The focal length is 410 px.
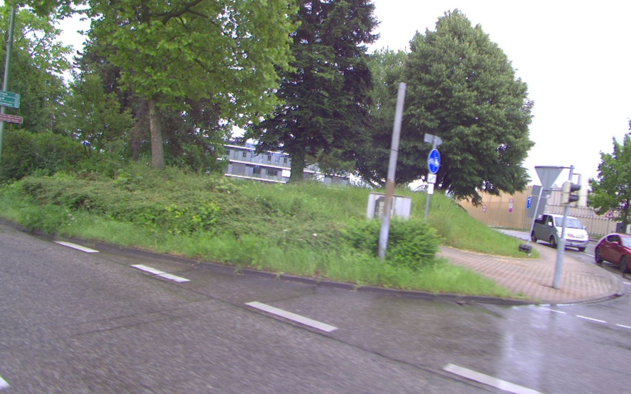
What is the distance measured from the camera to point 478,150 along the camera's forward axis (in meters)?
25.5

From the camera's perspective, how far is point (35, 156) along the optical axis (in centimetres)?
1450

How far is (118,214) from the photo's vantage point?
10.4 m

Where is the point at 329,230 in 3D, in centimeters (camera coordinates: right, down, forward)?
(35, 76, 959)

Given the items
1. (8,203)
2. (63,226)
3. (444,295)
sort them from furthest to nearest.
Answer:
(8,203) → (63,226) → (444,295)

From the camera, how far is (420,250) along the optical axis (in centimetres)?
863

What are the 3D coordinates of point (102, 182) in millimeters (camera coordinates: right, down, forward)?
(-5983, -390, 11965)

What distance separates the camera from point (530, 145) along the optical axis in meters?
28.9

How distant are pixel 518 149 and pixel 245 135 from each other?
18.0m

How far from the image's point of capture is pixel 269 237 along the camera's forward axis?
9025 mm

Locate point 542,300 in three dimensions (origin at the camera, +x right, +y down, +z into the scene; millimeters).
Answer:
(5020, 2197, 8560)

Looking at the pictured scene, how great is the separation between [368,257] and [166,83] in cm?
795

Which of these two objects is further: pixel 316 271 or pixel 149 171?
pixel 149 171

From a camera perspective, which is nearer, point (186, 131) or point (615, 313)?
point (615, 313)

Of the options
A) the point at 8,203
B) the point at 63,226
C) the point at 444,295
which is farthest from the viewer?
the point at 8,203

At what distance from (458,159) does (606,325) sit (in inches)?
733

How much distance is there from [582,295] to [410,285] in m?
5.19

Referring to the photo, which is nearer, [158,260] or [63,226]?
[158,260]

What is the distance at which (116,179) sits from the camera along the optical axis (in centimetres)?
1230

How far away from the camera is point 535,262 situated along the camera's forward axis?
46.3 ft

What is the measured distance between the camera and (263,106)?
14362 mm

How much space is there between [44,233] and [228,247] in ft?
16.8

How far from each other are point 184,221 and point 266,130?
16.5 meters
